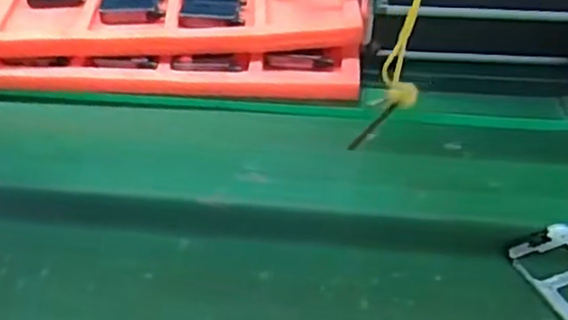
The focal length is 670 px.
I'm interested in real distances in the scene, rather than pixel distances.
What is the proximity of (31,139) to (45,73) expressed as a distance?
0.089 metres

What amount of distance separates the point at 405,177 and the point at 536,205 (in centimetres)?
12.5

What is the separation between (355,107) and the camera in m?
0.754

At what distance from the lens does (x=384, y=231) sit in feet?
2.044

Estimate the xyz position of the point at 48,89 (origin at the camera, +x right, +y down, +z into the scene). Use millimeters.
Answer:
(-279, -83, 777)

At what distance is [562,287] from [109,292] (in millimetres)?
392

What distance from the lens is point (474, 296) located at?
1.883 feet

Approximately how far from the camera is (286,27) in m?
0.784

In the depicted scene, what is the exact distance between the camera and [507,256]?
0.604 metres

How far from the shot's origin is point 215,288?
22.62 inches

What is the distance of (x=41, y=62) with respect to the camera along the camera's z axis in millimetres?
777

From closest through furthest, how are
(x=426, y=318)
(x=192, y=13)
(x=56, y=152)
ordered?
1. (x=426, y=318)
2. (x=56, y=152)
3. (x=192, y=13)

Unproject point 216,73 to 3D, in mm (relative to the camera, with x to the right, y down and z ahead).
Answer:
(-79, -100, 772)

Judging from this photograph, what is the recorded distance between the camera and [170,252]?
608 mm

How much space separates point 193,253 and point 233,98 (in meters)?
0.230

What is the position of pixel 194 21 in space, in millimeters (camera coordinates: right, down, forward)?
(-107, -164, 791)

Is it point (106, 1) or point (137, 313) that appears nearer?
point (137, 313)

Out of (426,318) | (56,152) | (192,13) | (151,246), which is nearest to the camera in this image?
(426,318)

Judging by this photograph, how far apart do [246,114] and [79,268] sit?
26.7cm

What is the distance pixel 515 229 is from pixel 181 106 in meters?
0.381

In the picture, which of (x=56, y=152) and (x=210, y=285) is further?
(x=56, y=152)

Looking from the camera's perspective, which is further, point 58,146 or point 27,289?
point 58,146

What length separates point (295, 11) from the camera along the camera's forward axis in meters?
0.807
